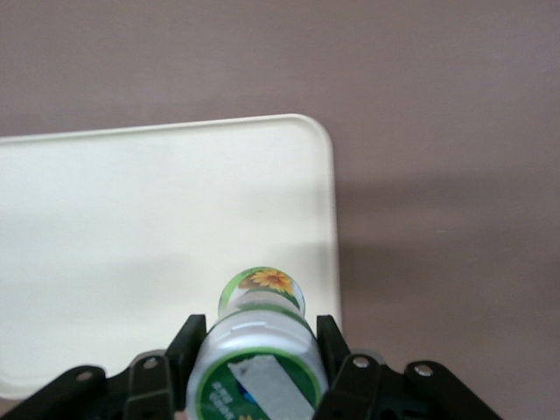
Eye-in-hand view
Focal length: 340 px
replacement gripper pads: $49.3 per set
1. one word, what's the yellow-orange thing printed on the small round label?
Flower
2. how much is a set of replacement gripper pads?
A set of replacement gripper pads costs $49.3.
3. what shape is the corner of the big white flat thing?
The corner is rounded.
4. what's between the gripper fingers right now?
A white plastic container with a round green label is between the fingers.
5. Need depth of the spot @ <260, 345> from the camera.
12.1cm
6. In this picture, how far from the camera is the spot at <506, 17>?
28.9cm
7. distance camera the spot at <295, 37>
29.4cm
